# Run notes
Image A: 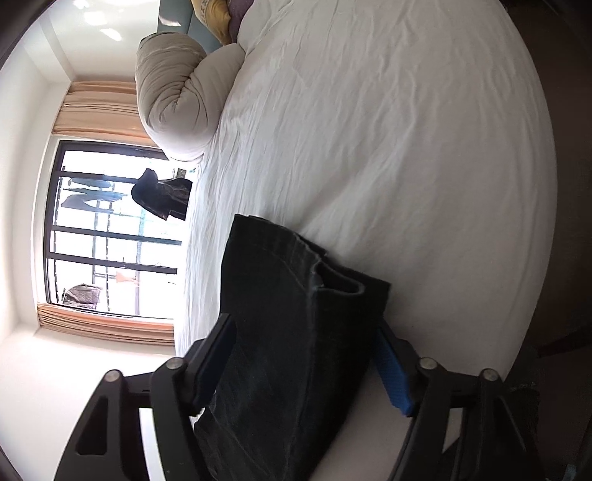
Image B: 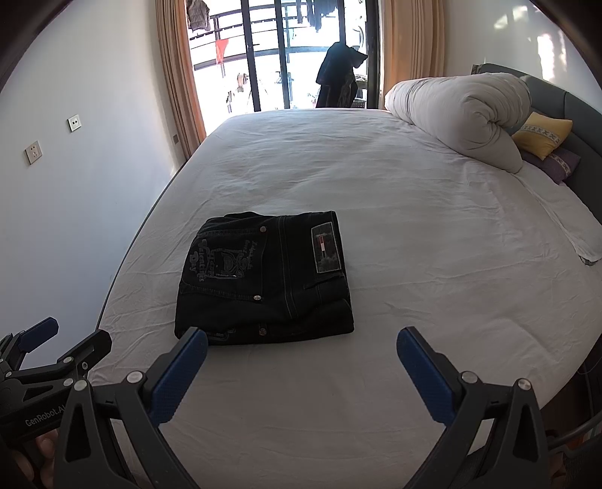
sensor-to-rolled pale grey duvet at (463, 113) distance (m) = 0.59
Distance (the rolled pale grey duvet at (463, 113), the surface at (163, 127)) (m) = 2.42
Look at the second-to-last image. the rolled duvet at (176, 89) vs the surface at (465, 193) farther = rolled duvet at (176, 89)
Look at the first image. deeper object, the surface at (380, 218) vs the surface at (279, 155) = surface at (279, 155)
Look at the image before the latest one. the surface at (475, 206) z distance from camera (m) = 0.08
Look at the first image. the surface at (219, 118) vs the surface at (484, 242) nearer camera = surface at (484, 242)
